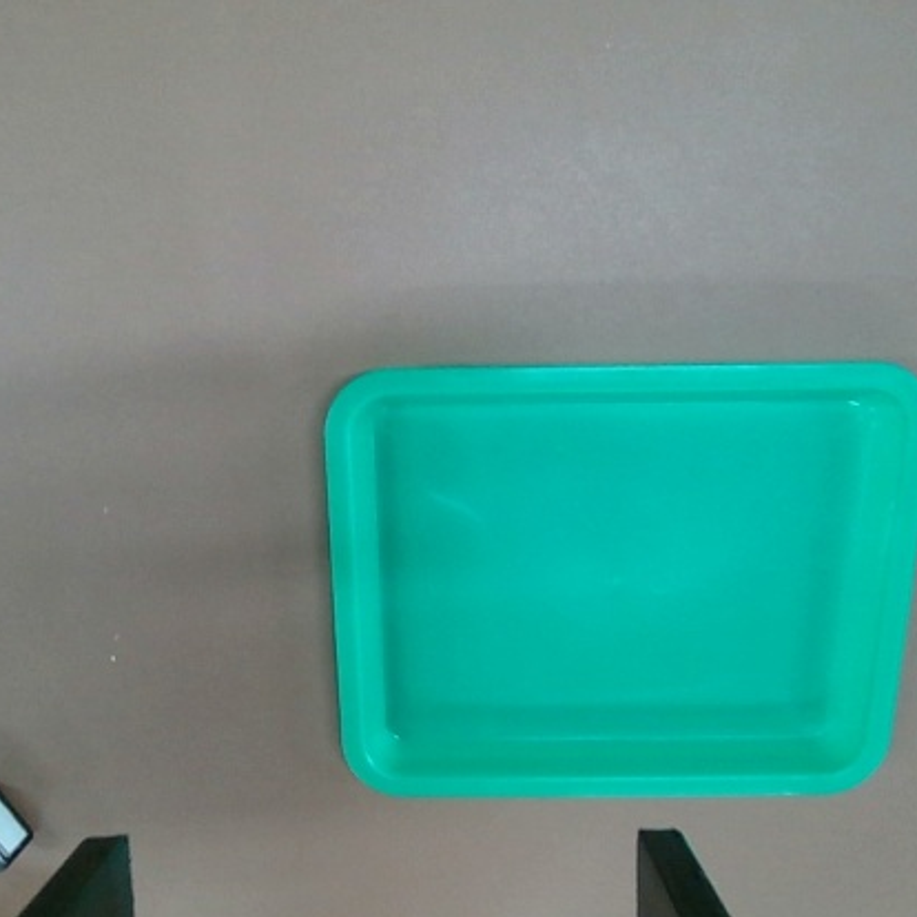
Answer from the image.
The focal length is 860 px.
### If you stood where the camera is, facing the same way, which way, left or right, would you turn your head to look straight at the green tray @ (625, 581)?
Right

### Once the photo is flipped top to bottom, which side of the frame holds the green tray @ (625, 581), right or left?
Right

